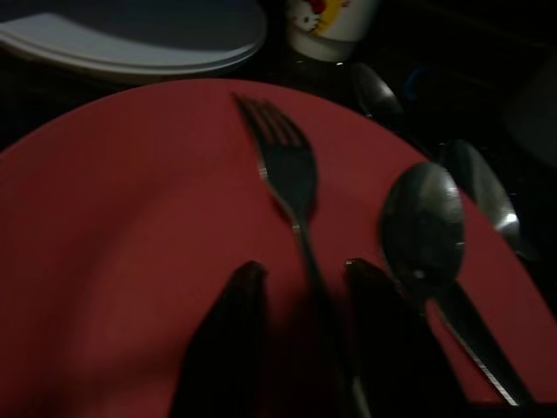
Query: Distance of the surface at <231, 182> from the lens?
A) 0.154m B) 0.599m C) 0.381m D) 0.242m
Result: A
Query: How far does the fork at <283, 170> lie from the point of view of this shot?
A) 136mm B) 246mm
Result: A
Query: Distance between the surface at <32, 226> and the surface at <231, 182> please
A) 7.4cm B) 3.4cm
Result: A
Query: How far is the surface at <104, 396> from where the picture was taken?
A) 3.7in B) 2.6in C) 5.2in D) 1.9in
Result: A
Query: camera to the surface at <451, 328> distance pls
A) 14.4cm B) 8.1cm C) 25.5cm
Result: A
